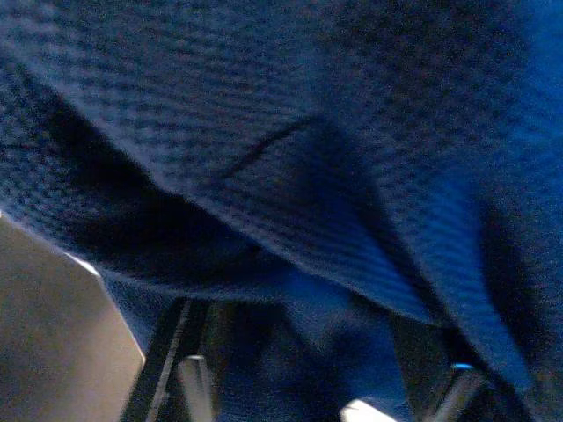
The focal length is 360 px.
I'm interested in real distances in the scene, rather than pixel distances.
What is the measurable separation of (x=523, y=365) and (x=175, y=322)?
0.246 feet

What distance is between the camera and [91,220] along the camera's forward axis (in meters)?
0.061

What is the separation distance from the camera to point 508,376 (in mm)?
74

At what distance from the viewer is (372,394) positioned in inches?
4.15

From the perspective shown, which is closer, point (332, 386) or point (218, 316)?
point (218, 316)

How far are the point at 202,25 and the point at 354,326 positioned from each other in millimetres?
77

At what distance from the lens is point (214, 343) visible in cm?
7.0

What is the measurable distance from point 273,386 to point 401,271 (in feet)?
0.181

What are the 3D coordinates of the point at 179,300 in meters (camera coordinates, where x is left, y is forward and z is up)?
(0.021, 0.071, -0.018)

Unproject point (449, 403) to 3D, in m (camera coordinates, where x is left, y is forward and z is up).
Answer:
(-0.032, 0.069, -0.038)

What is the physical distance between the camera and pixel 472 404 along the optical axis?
0.226ft

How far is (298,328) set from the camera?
9.3 centimetres

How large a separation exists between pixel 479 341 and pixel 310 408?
0.184ft

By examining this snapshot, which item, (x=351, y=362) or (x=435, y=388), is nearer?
(x=435, y=388)

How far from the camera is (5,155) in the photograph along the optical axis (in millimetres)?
54

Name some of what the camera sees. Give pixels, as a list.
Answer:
- fabric [308,105]

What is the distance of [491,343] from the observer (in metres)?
0.070
